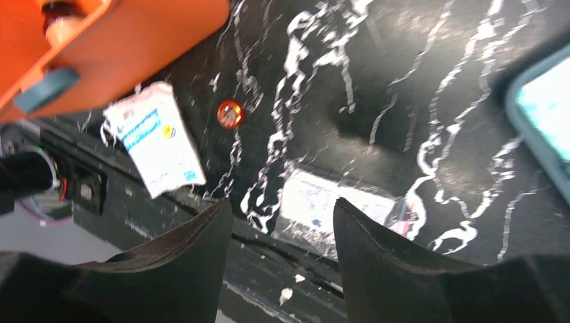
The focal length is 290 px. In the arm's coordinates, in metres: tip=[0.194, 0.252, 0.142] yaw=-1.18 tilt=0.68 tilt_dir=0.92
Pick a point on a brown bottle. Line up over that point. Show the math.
Brown bottle: pixel (64, 16)
Where the gripper would land: (335, 147)
Gap right in the picture ~ -0.258 m
Gap up in the picture ~ 0.116 m
Picture right, in the arm's axes = (cos(yaw), sin(yaw)) = (cos(-1.18), sin(-1.18)) = (0.381, -0.925)
Picture up, in the arm's axes = (-sin(yaw), cos(yaw)) = (0.925, 0.381)
Move = gap right * picture right + gap up * picture up = -0.258 * (0.381, -0.925) + 0.116 * (0.925, 0.381) = (0.009, 0.283) m
Goal = tip + move = (0.194, 0.252) + (0.009, 0.283) = (0.203, 0.535) m
Length of the move = sqrt(0.009**2 + 0.283**2) = 0.283 m
Already lined up (within 0.02 m)? 0.283 >= 0.02, so no
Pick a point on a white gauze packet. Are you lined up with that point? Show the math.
White gauze packet: pixel (143, 117)
Where the gripper would land: (335, 147)
Gap right in the picture ~ -0.199 m
Gap up in the picture ~ 0.019 m
Picture right, in the arm's axes = (cos(yaw), sin(yaw)) = (cos(-1.18), sin(-1.18)) = (0.381, -0.925)
Picture up, in the arm's axes = (-sin(yaw), cos(yaw)) = (0.925, 0.381)
Move = gap right * picture right + gap up * picture up = -0.199 * (0.381, -0.925) + 0.019 * (0.925, 0.381) = (-0.058, 0.191) m
Goal = tip + move = (0.194, 0.252) + (-0.058, 0.191) = (0.136, 0.443) m
Length of the move = sqrt((-0.058)**2 + 0.191**2) = 0.200 m
Lined up (within 0.02 m)? 0.200 >= 0.02, so no
